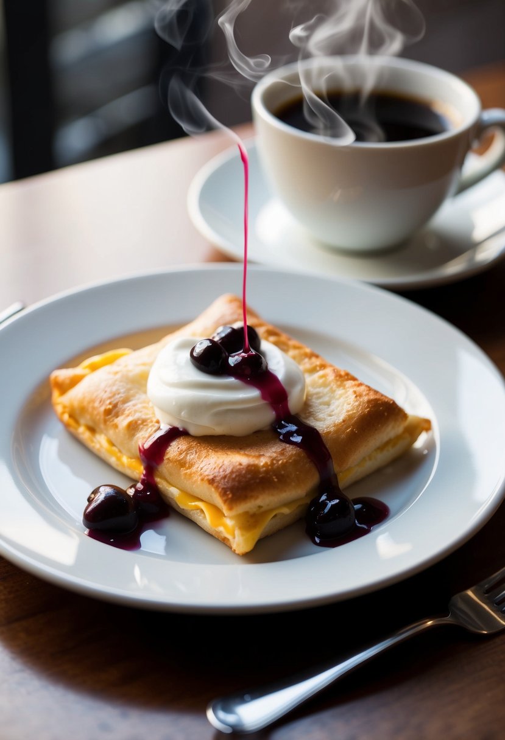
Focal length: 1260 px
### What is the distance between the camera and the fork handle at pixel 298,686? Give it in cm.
~38.7 centimeters

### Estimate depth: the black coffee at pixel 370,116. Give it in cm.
~62.1 centimeters

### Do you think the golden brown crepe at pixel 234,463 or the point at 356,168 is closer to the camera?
the golden brown crepe at pixel 234,463

